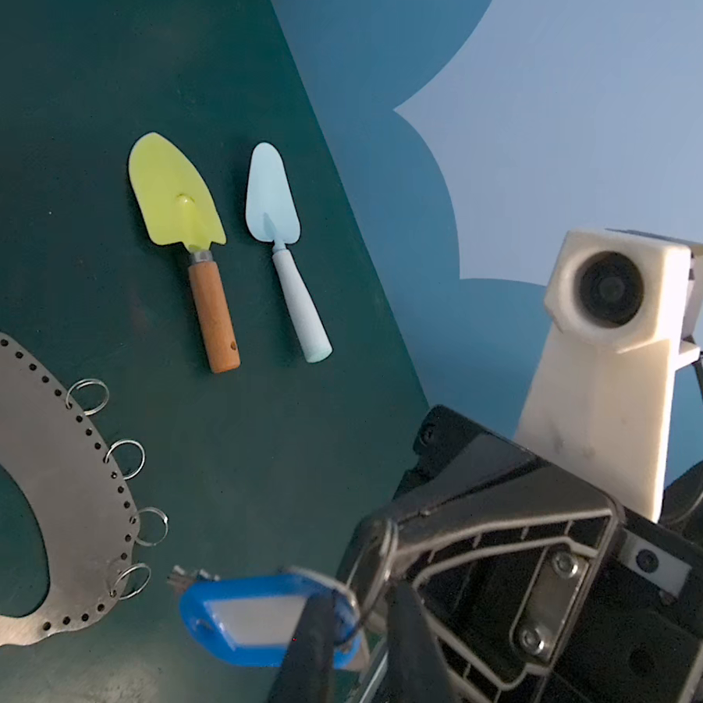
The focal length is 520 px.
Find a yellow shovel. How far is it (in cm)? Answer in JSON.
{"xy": [171, 191], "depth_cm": 40.7}
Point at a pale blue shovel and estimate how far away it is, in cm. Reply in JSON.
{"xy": [270, 200], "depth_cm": 49.5}
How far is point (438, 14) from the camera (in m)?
0.590
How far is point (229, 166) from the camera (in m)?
0.481
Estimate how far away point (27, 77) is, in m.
0.348
